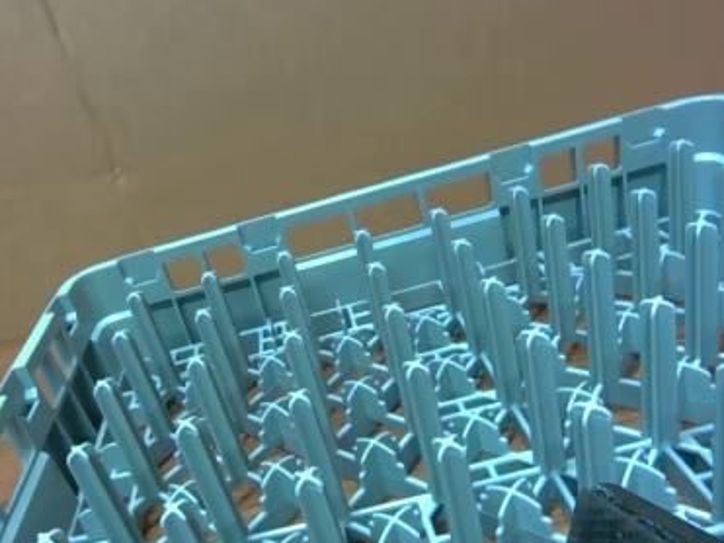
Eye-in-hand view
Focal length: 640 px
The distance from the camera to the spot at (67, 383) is 38.6 centimeters.
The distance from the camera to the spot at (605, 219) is 44.2 centimeters.
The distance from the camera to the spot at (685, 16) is 58.8 centimeters.
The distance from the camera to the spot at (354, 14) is 54.4 centimeters.
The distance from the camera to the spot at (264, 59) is 54.8 centimeters.
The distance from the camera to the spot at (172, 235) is 60.2 centimeters.
